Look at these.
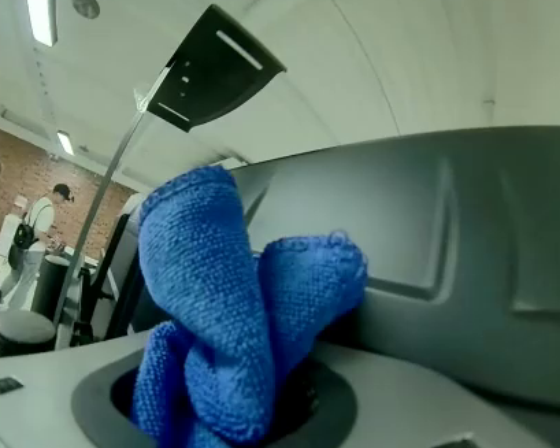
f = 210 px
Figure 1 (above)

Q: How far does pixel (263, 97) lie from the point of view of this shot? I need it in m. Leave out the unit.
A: 1.48
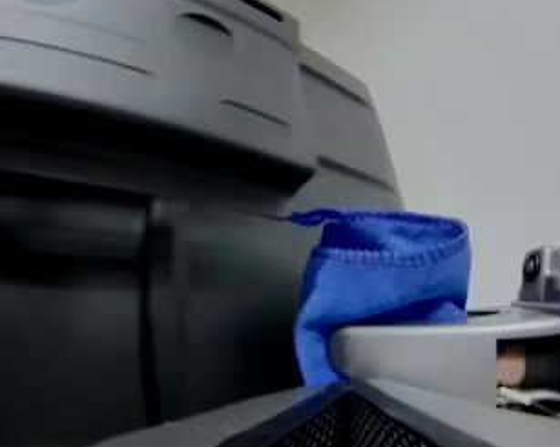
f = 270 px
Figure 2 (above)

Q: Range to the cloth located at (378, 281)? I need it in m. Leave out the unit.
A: 0.11
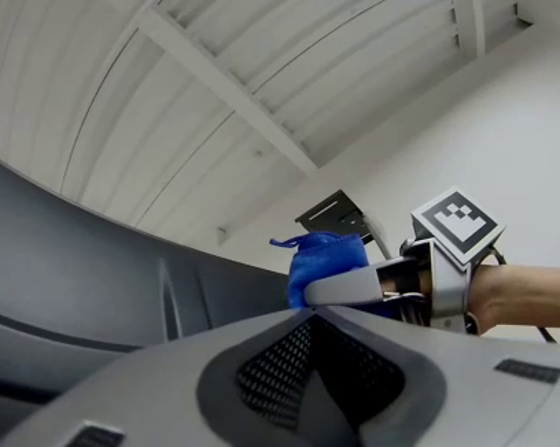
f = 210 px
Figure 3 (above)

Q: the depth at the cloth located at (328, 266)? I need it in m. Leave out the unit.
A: 0.19
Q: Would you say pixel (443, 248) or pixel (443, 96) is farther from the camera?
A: pixel (443, 96)
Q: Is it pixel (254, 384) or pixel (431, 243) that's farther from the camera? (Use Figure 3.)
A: pixel (431, 243)
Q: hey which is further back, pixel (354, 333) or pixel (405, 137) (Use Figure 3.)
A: pixel (405, 137)
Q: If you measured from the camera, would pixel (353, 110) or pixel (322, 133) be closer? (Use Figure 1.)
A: pixel (353, 110)
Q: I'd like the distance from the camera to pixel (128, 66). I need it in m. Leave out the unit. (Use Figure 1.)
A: 1.11
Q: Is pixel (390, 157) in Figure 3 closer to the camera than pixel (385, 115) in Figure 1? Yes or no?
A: yes
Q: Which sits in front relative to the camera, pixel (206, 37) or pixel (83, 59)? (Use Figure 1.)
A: pixel (206, 37)
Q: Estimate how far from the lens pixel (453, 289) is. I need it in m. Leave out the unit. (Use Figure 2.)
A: 0.11
